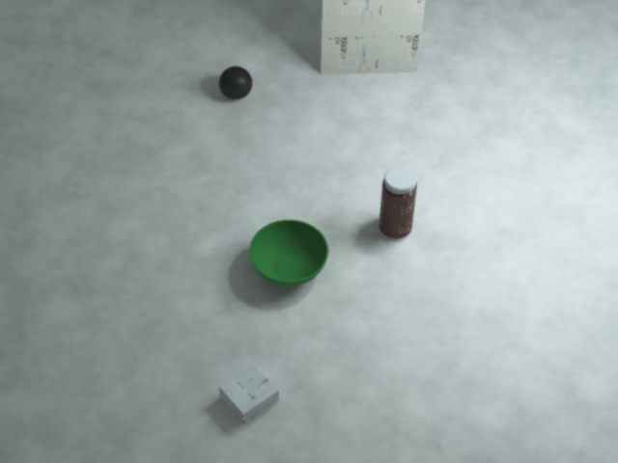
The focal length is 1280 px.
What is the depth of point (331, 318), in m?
2.213
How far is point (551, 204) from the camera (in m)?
2.381
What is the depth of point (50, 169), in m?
2.422
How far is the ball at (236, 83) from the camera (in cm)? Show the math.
True size ≈ 6.6 cm
Edge pixels: (224, 71), (247, 95)
Size in pixels = sqrt((247 - 224)^2 + (95 - 71)^2) = 33 px
Distance from the camera = focal length * true size / size in pixels = 1280 * 6.6 / 33 = 256.0 cm
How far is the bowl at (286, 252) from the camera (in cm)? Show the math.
True size ≈ 13.8 cm
Edge pixels: (249, 252), (327, 252)
Size in pixels = 327 - 249 = 78 px
Distance from the camera = focal length * true size / size in pixels = 1280 * 13.8 / 78 = 226.5 cm
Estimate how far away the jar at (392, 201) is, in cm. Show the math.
True size ≈ 5.9 cm
Edge pixels: (380, 200), (414, 203)
Size in pixels = sqrt((414 - 380)^2 + (203 - 200)^2) = 34 px
Distance from the camera = focal length * true size / size in pixels = 1280 * 5.9 / 34 = 222.1 cm
